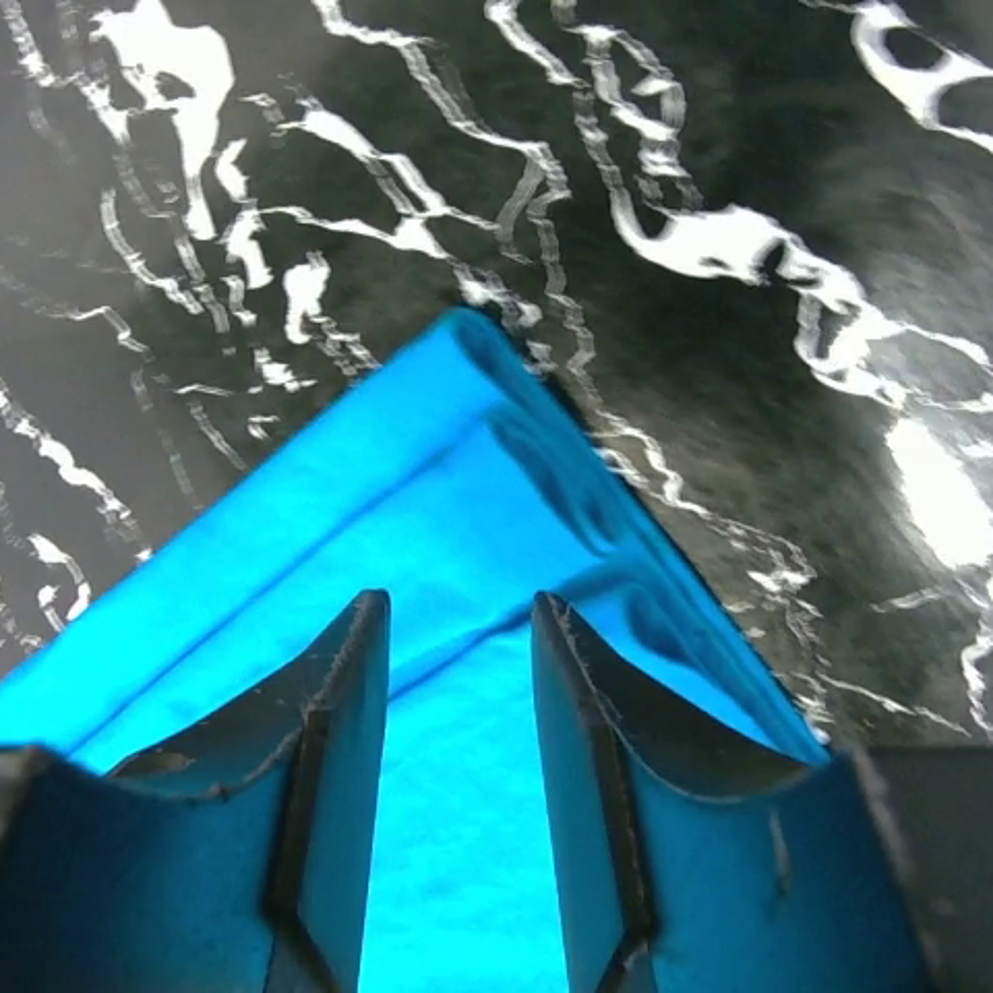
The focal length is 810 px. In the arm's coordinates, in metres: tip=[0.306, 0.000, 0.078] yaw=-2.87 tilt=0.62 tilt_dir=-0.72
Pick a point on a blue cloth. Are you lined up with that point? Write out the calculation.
Blue cloth: at (447, 487)
Where the gripper would land if lowered straight down: (552, 496)
Offset right in the image ≈ -0.028 m
Offset up in the image ≈ 0.000 m
Image right, in the arm's axes = (cos(yaw), sin(yaw)) = (cos(-2.87), sin(-2.87)) = (-0.963, -0.268)
Image up, in the arm's axes = (-sin(yaw), cos(yaw)) = (0.268, -0.963)
Move = offset right · image right + offset up · image up = -0.028 · (-0.963, -0.268) + 0.000 · (0.268, -0.963) = (0.027, 0.008) m
New position = tip + move = (0.306, 0.000) + (0.027, 0.008) = (0.333, 0.008) m
Distance to move = √(0.027² + 0.008²) = 0.028 m
Lined up (within 0.02 m)? 0.028 ≥ 0.02, so no
